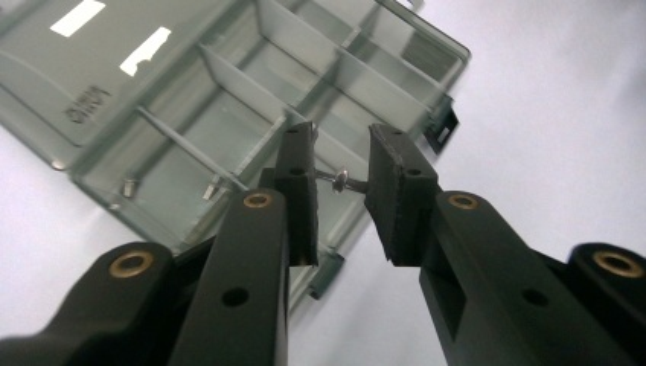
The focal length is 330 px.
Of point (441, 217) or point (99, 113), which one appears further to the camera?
point (99, 113)

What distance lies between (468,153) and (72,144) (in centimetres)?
24.9

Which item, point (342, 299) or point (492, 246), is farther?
point (342, 299)

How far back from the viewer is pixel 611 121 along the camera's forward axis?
0.25 m

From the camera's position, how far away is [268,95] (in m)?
0.18

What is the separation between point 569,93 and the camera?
24.8 cm

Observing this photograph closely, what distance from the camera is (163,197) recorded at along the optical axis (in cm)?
20.3

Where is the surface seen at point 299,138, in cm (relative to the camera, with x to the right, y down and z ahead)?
(-0.8, -1.5, 10.8)

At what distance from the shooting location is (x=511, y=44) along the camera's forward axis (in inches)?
9.95

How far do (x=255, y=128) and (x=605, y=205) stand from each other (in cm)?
24.9

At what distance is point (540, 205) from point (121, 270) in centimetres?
24.9

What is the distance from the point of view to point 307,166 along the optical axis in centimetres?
9.1

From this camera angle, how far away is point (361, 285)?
0.20m

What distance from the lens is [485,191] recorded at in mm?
224

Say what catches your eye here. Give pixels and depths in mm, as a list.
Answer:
- organiser box [227,99]: 221 mm

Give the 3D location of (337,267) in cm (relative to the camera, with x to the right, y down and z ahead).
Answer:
(0.7, 4.4, 17.1)

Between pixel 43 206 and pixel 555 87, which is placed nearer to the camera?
pixel 43 206

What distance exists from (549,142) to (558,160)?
0.01m
